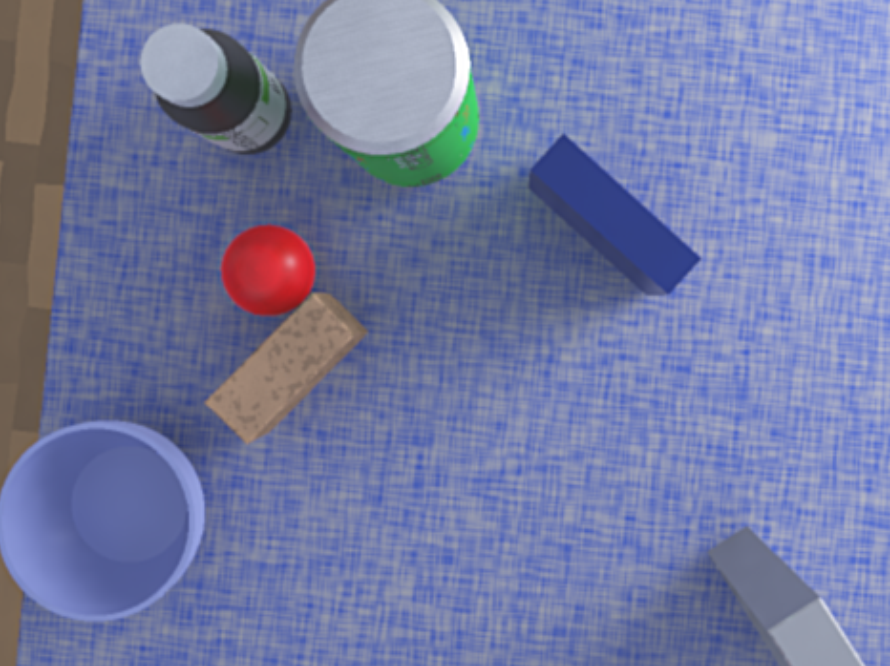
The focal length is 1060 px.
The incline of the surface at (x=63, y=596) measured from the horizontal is 84 degrees.
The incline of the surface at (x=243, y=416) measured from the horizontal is 0 degrees.
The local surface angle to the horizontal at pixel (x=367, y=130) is 1 degree.
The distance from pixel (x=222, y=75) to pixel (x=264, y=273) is 9.5 centimeters.
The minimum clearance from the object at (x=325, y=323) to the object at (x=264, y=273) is 0.4 centimeters.
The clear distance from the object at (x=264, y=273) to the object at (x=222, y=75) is 3.7 centimeters.
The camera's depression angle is 86 degrees.
